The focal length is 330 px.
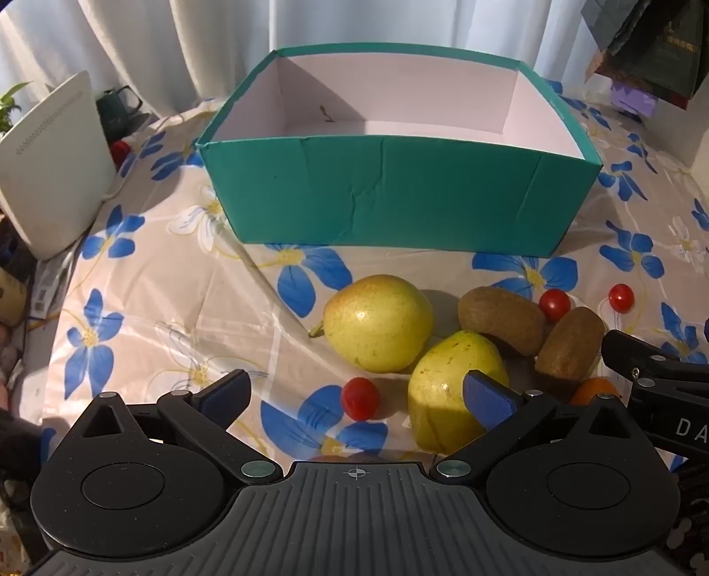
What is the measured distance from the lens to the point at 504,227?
0.784ft

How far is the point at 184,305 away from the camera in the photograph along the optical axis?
252mm

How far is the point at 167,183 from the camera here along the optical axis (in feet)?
1.109

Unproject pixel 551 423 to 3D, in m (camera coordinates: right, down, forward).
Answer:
(0.058, 0.038, 0.080)

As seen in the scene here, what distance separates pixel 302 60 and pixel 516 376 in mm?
382

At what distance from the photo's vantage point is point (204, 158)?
0.672 feet

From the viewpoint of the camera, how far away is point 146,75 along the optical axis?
365 mm

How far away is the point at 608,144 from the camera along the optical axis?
0.376 m

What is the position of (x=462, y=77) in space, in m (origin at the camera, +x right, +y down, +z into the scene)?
(0.123, -0.246, 0.307)

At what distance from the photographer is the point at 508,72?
28.8 cm

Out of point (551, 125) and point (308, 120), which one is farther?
point (308, 120)

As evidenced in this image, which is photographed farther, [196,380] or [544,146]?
[544,146]

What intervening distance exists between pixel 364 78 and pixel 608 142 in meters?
0.401

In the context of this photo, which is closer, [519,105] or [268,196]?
[268,196]

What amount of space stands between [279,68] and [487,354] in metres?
0.365

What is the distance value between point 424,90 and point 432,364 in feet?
1.054

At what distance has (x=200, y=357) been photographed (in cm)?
22.8

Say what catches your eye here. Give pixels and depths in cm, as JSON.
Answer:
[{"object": "creased teal cardboard box", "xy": [399, 194], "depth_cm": 22.5}]
